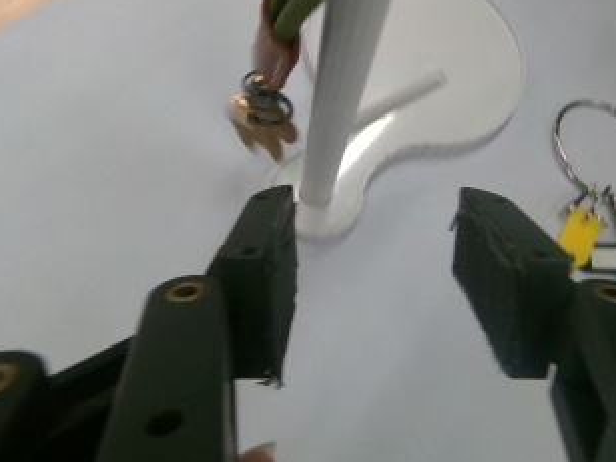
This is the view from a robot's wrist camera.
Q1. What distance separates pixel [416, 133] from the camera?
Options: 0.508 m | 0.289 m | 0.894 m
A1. 0.289 m

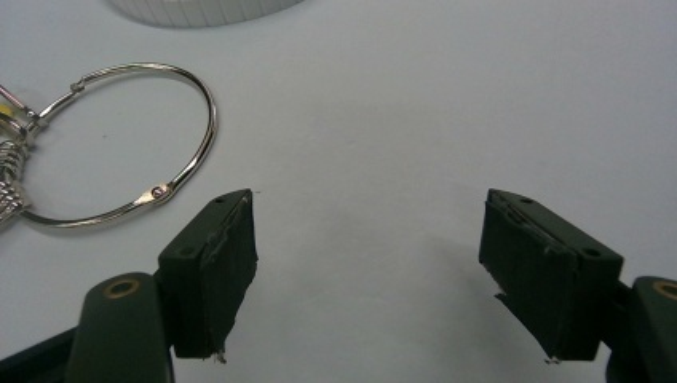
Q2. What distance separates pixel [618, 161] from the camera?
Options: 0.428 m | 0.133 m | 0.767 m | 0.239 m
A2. 0.133 m

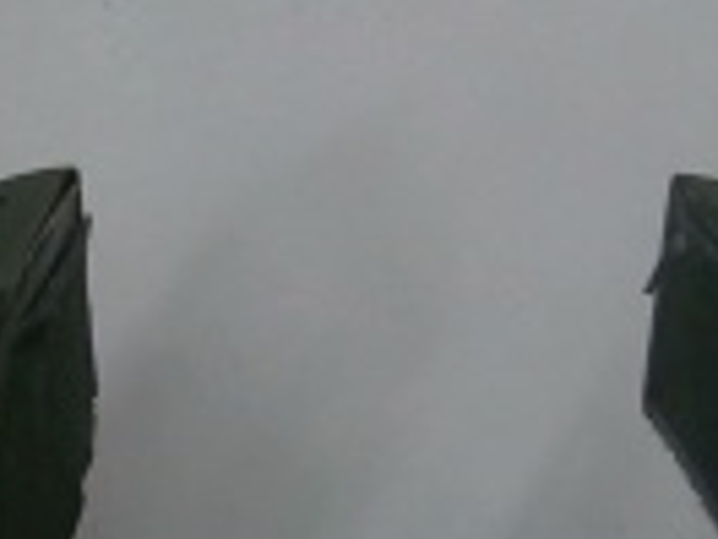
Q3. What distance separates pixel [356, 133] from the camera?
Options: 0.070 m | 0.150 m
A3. 0.150 m

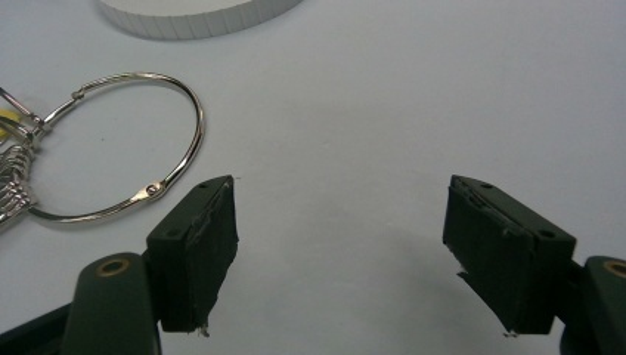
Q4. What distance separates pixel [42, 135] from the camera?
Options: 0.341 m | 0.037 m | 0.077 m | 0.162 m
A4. 0.162 m

